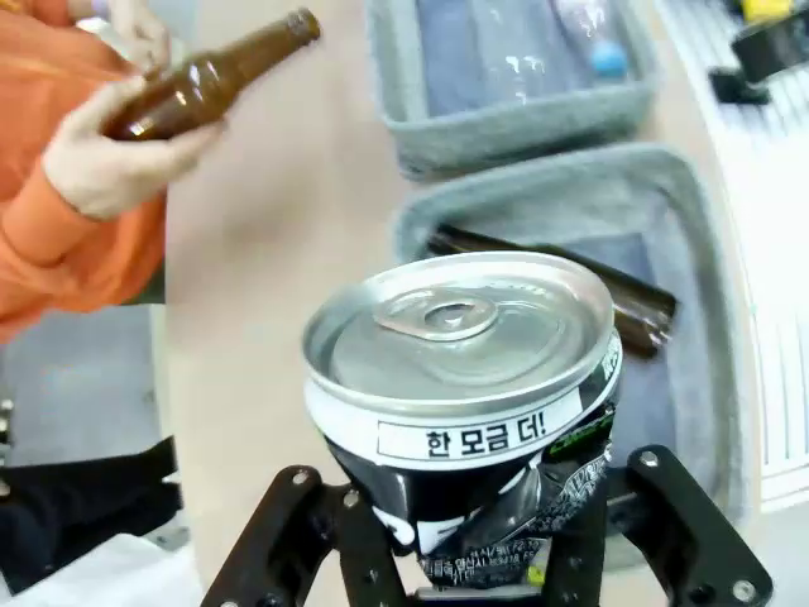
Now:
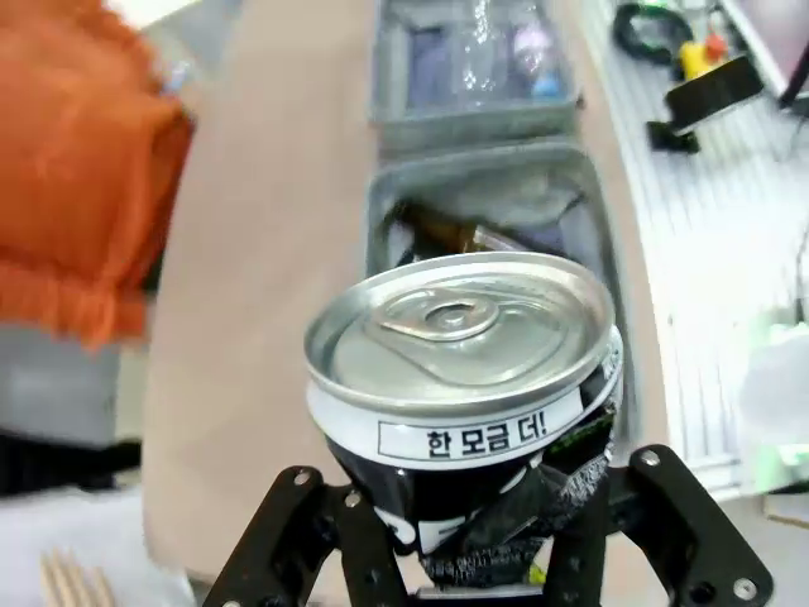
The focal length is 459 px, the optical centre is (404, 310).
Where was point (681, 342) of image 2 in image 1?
[768, 340]
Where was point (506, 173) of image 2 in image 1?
[575, 182]
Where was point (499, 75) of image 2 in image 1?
[541, 34]
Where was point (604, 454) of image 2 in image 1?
on the gripper
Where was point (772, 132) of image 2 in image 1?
out of view
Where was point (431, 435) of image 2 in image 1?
moved
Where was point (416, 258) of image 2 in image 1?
hidden
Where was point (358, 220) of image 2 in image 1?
[390, 250]
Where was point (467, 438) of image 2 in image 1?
moved
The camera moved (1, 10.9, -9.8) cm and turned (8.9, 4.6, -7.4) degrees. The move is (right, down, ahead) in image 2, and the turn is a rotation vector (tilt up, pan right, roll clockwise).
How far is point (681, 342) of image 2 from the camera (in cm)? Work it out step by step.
Same point in image 1: (768, 340)
Lens distortion: too large to triangulate
Estimated depth ≈ 51.9 cm
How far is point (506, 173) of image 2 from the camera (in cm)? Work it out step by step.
Same point in image 1: (575, 182)
Lens distortion: too large to triangulate
Estimated depth ≈ 44.4 cm
